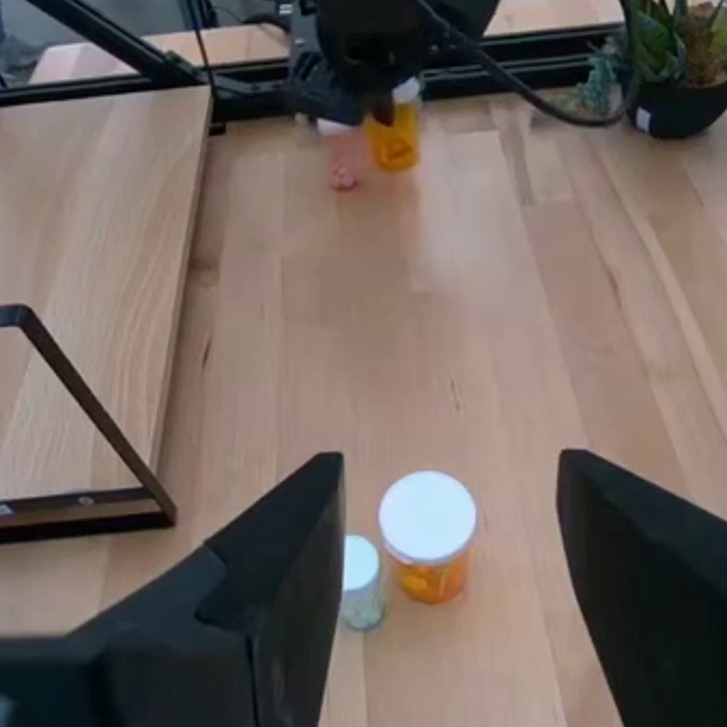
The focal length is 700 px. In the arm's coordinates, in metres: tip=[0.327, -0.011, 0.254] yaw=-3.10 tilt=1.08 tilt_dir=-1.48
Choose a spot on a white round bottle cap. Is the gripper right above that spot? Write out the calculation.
White round bottle cap: at (362, 558)
Going straight down, the gripper lands: below the image
Gap right in the image ~ -0.043 m
Gap up in the image ~ 0.085 m
Image right, in the arm's axes = (cos(yaw), sin(yaw)) = (cos(-3.10), sin(-3.10)) = (-0.999, -0.042)
Image up, in the arm's axes = (-sin(yaw), cos(yaw)) = (0.042, -0.999)
Move = gap right * image right + gap up * image up = -0.043 * (-0.999, -0.042) + 0.085 * (0.042, -0.999) = (0.047, -0.083) m
New position = tip + move = (0.327, -0.011) + (0.047, -0.083) = (0.374, -0.094) m
Length of the move = sqrt(0.047**2 + (-0.083)**2) = 0.095 m
Lined up (within 0.02 m)? 0.095 >= 0.02, so no
